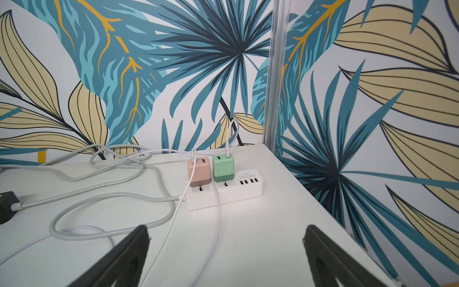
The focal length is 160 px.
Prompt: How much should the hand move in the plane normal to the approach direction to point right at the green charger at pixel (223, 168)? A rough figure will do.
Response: You'd move 0.01 m left and 0.10 m down.

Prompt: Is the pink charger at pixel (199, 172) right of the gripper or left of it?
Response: I'm going with left.

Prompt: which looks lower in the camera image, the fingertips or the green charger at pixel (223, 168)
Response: In the camera image, the fingertips appear lower than the green charger at pixel (223, 168).

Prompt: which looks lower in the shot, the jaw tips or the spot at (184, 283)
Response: In the shot, the spot at (184, 283) appears lower than the jaw tips.

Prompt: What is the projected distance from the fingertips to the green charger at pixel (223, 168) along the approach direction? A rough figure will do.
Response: Something like 0.20 m.

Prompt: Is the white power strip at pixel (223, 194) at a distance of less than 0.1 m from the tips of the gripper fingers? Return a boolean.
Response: false

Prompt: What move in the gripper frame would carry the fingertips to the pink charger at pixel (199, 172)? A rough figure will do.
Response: Move 0.05 m left, 0.10 m down and 0.18 m forward.

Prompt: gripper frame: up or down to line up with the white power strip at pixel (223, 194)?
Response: It's down.

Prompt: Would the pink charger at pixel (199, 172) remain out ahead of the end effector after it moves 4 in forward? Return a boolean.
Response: true

